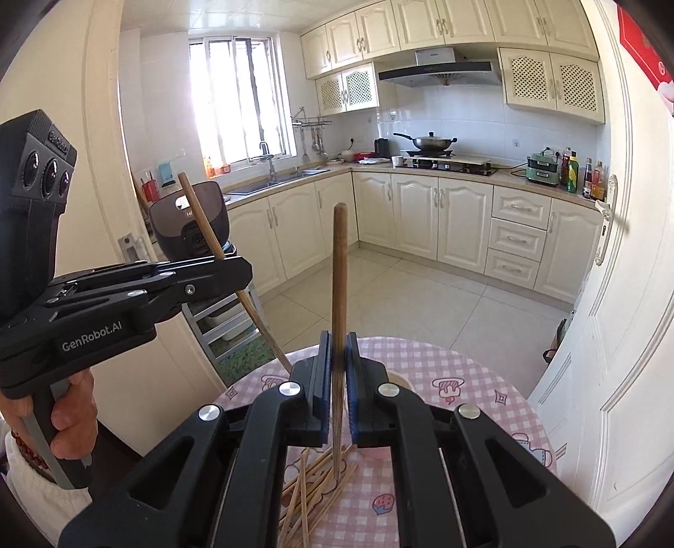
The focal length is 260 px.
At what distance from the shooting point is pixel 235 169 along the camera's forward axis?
2.024m

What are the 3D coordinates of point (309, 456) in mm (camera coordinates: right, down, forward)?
(-37, 255, 299)

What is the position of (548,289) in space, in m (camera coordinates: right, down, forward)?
(1.446, 0.105, 1.338)

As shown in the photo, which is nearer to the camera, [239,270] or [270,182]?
[239,270]

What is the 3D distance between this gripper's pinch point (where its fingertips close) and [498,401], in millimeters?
354

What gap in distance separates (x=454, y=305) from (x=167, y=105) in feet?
8.272

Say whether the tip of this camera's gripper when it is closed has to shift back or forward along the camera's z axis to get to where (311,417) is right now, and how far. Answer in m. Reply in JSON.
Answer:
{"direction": "back", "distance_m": 0.059}

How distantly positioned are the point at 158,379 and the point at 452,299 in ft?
5.540

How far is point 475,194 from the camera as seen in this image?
148.8 centimetres

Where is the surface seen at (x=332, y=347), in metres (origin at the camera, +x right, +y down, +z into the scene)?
(-0.002, 0.032, 0.110)

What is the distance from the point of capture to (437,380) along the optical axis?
380mm

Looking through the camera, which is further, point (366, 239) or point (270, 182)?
point (366, 239)

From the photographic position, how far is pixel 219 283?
4.92 inches

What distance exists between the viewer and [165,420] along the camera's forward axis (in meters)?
0.395

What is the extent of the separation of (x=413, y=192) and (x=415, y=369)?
5.506 ft

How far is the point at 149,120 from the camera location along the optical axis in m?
1.275

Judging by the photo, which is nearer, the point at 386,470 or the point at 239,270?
the point at 239,270

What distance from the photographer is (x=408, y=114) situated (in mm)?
2000

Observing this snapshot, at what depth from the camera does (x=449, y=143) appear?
169.0cm

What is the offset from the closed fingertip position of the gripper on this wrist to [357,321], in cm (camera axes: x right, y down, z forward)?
(13.4, 25.5, 146.6)

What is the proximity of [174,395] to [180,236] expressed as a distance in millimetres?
537

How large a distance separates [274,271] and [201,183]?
114.0cm

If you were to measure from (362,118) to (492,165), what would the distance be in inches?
55.47

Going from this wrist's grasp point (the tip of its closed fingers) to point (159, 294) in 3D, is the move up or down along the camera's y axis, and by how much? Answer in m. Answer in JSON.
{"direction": "up", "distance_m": 0.028}

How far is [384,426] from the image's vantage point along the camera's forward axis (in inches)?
2.62

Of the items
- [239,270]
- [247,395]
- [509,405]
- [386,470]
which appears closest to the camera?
[239,270]

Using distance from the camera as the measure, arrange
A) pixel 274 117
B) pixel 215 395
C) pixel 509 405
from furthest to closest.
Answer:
pixel 274 117, pixel 215 395, pixel 509 405
